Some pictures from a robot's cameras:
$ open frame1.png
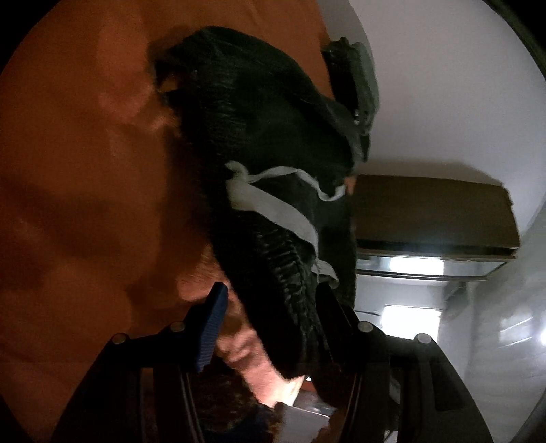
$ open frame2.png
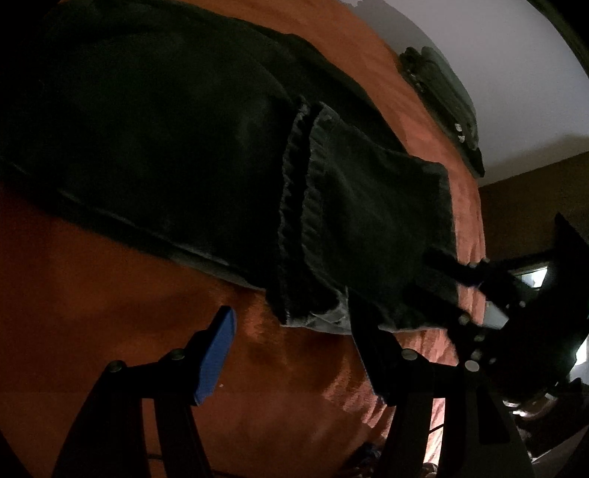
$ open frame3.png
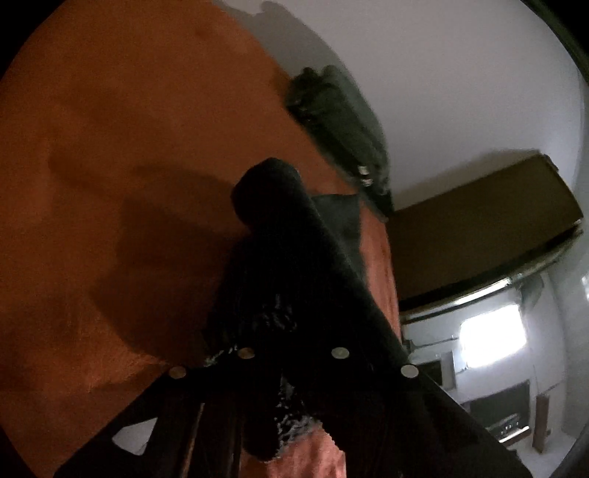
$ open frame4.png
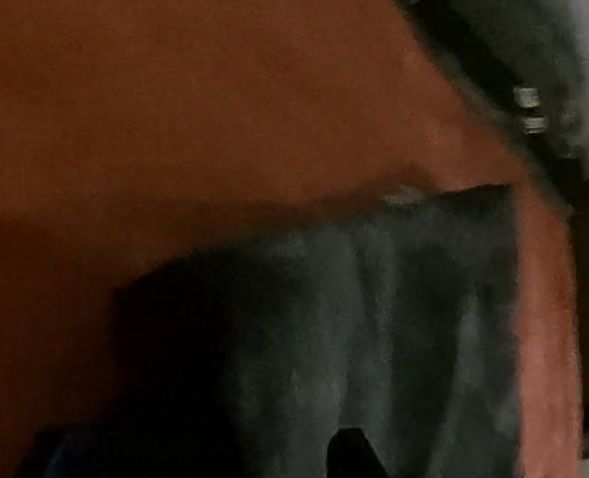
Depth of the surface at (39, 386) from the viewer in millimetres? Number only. 140
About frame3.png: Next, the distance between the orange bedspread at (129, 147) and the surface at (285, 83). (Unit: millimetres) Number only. 480
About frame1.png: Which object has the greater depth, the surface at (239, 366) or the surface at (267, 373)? surface at (267, 373)
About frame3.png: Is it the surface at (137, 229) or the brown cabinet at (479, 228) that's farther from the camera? brown cabinet at (479, 228)
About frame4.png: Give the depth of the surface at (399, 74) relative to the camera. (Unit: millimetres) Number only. 398
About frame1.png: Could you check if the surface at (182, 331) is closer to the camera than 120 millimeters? Yes.
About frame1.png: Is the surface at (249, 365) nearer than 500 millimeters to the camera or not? Yes.
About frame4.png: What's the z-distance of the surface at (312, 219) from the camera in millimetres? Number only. 261
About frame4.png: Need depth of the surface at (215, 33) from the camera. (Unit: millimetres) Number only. 242
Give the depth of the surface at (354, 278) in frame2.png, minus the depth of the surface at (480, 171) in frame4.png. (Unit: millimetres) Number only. -277
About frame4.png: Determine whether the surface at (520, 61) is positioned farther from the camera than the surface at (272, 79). Yes.
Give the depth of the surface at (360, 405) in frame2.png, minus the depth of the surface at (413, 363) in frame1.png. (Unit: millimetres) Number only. 142
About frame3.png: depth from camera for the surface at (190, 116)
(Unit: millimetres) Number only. 192
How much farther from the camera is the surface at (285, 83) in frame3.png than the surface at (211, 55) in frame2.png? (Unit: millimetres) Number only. 295
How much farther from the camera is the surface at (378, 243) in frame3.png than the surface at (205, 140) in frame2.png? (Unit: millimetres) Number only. 480
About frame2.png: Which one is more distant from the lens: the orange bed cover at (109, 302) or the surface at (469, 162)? surface at (469, 162)
